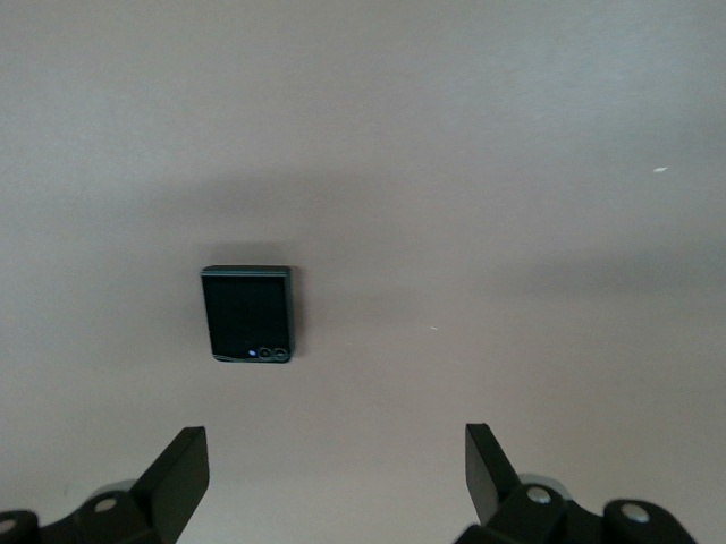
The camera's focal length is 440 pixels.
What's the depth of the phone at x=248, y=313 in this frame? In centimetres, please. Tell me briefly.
From the viewpoint of this photo, the phone at x=248, y=313 is 36.3 cm away.
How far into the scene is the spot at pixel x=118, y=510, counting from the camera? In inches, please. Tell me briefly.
The camera sees the spot at pixel x=118, y=510 at a depth of 4.0 in.
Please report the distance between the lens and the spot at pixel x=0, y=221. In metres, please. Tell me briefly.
From the lens, the spot at pixel x=0, y=221 is about 0.369 m away.
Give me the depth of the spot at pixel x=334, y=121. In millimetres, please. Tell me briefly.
The spot at pixel x=334, y=121 sits 328 mm from the camera.
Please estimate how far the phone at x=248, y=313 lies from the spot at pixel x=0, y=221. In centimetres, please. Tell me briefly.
The estimated distance from the spot at pixel x=0, y=221 to the phone at x=248, y=313 is 22.7 cm.
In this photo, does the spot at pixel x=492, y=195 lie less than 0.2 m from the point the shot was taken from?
Nope
